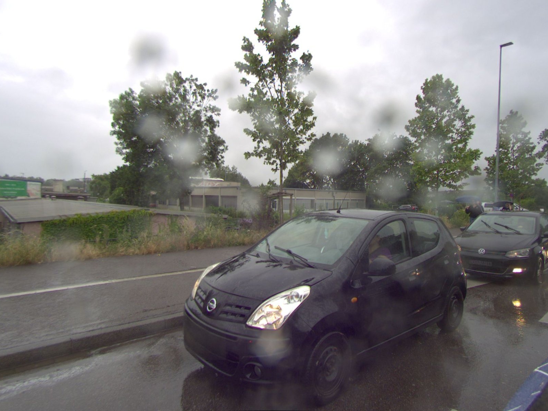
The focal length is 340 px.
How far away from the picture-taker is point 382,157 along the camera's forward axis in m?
64.3

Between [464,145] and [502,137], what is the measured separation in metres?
11.4

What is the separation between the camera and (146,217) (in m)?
19.6

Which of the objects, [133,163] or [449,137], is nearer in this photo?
[449,137]

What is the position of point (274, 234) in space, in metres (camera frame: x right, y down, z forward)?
(0.01, 0.32, 3.99)

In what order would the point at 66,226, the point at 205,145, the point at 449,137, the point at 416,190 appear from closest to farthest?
the point at 66,226, the point at 449,137, the point at 205,145, the point at 416,190

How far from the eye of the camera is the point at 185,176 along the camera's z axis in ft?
118

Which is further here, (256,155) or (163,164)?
(163,164)

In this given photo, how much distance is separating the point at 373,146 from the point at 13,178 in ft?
191

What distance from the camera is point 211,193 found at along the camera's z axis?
52.5m

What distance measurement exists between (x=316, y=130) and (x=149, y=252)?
7.59 m

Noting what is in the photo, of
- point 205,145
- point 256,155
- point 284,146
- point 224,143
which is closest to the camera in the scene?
point 256,155

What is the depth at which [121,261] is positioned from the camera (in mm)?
6926

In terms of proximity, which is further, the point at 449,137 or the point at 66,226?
the point at 449,137

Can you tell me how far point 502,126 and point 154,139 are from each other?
2840cm

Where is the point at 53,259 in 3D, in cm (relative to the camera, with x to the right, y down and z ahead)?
(-451, 107, 694)

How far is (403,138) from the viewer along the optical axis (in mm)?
62126

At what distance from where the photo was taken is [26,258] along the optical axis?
6.61 metres

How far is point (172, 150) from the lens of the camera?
33.0 meters

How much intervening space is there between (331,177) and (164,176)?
53.1 metres

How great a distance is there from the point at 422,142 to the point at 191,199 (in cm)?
4362

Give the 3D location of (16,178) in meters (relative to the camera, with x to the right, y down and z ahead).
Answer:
(-34.82, -3.55, 45.76)

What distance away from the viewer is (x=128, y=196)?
169ft
